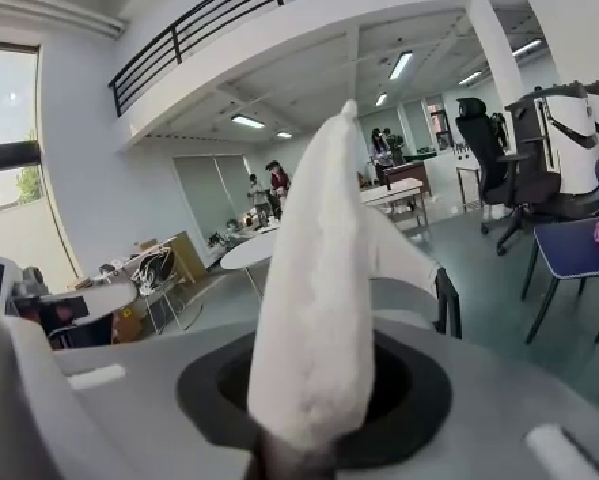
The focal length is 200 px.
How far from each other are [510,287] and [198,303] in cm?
280.9

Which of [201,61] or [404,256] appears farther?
[201,61]

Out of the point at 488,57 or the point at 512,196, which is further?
the point at 488,57

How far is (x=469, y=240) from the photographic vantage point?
1406 millimetres

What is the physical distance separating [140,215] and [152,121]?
152.1cm

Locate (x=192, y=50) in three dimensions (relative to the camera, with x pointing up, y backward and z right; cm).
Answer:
(238.6, -190.6, -150.0)

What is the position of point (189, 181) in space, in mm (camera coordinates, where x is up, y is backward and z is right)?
(1212, -4160, -2423)

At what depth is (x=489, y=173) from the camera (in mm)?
1025

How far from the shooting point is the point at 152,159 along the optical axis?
10.719ft

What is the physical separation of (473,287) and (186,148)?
17.324 feet

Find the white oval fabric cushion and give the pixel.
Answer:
(319, 263)

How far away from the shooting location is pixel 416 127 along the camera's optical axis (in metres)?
4.01

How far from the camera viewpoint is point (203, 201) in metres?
4.49

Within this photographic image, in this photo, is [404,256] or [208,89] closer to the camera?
[404,256]

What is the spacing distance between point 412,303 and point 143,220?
3830 mm

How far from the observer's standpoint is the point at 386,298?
1.34m

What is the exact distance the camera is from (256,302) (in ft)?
6.17

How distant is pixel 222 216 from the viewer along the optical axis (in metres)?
5.02
